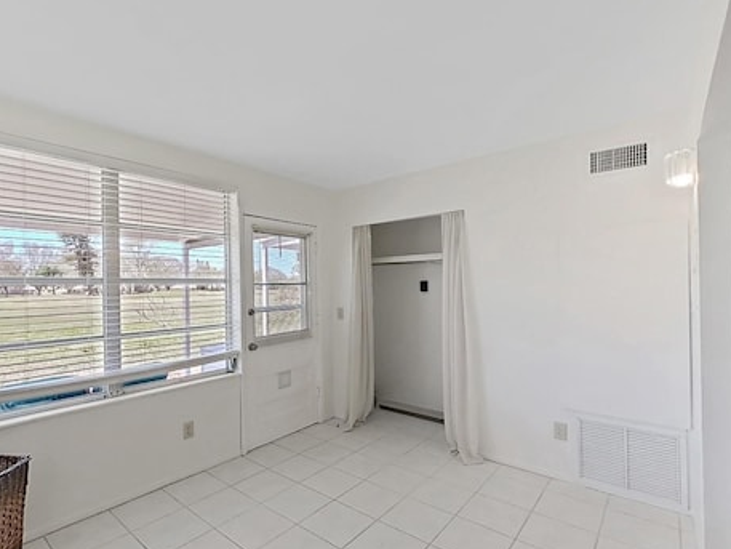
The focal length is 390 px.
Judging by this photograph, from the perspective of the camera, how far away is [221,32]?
5.18ft

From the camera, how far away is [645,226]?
2.61 metres

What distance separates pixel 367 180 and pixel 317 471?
2546mm

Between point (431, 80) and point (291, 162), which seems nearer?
point (431, 80)

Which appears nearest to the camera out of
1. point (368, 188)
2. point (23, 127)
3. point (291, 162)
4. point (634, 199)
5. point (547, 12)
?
point (547, 12)

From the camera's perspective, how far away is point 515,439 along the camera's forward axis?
302cm

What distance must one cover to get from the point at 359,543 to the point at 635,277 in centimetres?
229

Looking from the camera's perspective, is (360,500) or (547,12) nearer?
(547,12)

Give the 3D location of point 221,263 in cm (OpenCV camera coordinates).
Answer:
(-119, -9, 309)

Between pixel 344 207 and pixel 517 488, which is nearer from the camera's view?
pixel 517 488

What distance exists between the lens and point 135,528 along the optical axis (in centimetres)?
207

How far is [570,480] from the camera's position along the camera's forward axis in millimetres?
2808

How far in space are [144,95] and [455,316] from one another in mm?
2603

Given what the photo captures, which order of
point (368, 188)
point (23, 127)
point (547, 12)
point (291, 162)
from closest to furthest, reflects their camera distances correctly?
point (547, 12), point (23, 127), point (291, 162), point (368, 188)

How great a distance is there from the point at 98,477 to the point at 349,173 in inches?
115

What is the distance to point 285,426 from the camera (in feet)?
11.5

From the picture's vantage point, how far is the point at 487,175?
3175 millimetres

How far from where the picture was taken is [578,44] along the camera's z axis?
71.2 inches

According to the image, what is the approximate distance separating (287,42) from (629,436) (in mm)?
2998

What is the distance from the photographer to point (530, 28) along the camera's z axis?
1.67 metres

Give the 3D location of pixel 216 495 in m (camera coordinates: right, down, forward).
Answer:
(-1.00, 1.46, 2.45)

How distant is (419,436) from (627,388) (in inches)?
66.4

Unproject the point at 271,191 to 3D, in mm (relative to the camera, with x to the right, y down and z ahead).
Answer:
(-868, -736, 3451)
